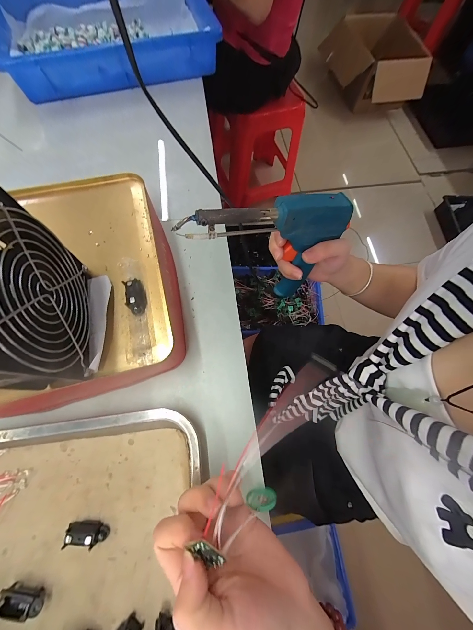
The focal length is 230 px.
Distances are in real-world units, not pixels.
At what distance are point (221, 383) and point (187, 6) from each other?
0.74 meters

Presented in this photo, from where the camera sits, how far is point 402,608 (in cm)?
75.4

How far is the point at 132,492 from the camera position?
0.749 feet

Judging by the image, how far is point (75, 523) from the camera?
0.21 meters

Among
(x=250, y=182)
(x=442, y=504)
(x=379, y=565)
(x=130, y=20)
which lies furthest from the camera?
(x=250, y=182)

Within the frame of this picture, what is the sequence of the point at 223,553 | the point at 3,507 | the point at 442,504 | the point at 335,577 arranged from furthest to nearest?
1. the point at 335,577
2. the point at 3,507
3. the point at 442,504
4. the point at 223,553

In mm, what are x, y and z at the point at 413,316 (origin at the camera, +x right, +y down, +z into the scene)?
(179, 1, 229)

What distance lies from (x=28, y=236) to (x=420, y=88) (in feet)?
8.46

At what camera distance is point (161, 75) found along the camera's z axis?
412 mm

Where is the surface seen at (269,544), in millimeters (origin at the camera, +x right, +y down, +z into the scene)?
(26, 180, 179)

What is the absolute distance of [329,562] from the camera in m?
0.69

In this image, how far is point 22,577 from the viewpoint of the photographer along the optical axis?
0.669 feet

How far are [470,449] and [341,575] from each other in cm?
85.5

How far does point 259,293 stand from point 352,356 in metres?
0.43

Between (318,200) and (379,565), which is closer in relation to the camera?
(318,200)

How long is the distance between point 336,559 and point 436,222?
1.68 metres

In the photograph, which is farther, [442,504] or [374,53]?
[374,53]

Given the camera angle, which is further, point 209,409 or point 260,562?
point 209,409

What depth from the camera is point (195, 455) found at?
0.23 metres

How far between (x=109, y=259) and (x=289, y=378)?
333 millimetres

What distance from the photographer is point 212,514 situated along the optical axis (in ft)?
0.51

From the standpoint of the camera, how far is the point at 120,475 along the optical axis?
233mm

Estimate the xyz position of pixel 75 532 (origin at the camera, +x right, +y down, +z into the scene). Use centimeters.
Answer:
(-14.8, 20.0, 20.9)
